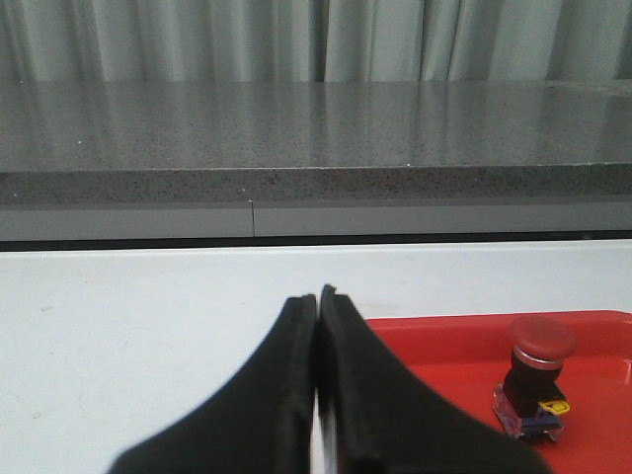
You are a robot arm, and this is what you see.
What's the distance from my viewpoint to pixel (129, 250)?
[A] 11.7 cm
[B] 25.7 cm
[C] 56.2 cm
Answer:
[C] 56.2 cm
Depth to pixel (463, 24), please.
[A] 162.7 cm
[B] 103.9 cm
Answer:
[B] 103.9 cm
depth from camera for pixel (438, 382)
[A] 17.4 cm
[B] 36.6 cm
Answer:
[B] 36.6 cm
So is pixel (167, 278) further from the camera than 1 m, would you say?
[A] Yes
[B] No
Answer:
[B] No
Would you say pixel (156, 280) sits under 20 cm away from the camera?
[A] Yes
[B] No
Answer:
[B] No
